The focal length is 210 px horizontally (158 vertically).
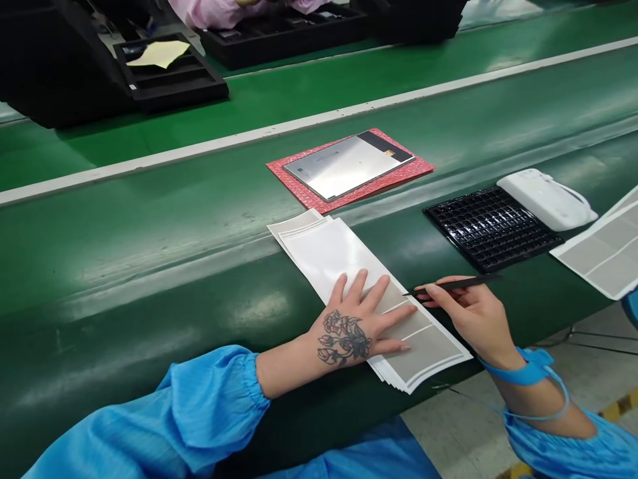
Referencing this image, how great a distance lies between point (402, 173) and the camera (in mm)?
416

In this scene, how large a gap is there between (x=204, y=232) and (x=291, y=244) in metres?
0.16

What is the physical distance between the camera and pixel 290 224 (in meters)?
0.33

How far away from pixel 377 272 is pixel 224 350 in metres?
0.24

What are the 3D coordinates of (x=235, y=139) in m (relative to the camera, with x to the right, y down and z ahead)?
(-0.184, -0.293, 0.443)

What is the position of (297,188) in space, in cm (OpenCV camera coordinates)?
(-4.1, -12.7, 38.8)

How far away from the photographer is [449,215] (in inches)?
14.59

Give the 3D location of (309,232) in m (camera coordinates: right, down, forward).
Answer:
(-0.016, -0.014, 0.325)

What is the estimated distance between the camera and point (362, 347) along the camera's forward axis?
0.787 ft

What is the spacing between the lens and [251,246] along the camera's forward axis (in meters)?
0.33

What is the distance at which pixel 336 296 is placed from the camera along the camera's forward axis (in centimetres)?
29.0

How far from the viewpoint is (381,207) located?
370 millimetres

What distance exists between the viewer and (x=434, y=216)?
364 mm

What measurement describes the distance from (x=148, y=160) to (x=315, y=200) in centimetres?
37.2

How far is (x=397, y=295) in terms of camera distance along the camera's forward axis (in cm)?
31.4

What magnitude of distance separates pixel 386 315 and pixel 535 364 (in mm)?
163

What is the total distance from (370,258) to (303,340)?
0.566 feet
